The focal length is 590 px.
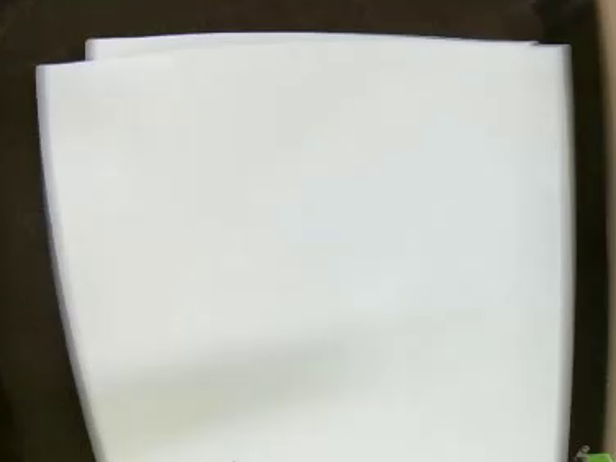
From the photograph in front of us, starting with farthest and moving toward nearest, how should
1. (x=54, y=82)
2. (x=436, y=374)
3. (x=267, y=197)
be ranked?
(x=436, y=374)
(x=267, y=197)
(x=54, y=82)

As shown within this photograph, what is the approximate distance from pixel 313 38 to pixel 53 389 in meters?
0.161

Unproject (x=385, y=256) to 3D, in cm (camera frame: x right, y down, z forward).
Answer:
(3.1, 1.0, 23.8)

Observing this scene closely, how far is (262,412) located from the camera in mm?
220

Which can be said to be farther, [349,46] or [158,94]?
[349,46]

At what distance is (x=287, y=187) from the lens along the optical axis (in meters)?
0.220

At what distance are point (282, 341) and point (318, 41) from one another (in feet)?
0.379

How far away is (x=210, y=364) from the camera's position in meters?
0.211

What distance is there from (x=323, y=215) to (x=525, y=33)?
0.447 ft

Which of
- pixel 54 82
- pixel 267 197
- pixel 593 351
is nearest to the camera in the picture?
pixel 54 82

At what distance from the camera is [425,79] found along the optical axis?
24.1cm

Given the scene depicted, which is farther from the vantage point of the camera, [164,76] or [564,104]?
[564,104]

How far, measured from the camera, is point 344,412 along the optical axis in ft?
0.768

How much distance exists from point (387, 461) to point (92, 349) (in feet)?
0.442

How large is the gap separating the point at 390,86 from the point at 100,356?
0.497 ft

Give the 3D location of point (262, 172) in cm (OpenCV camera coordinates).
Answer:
(-1.7, -2.1, 21.6)

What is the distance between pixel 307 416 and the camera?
0.228m

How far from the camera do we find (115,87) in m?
0.192

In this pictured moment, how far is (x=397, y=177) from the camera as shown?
23.8cm

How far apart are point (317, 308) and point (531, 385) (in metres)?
0.127

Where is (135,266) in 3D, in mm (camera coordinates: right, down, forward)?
(-60, 11, 199)

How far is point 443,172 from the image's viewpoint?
0.810 feet

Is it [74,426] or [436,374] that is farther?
[436,374]
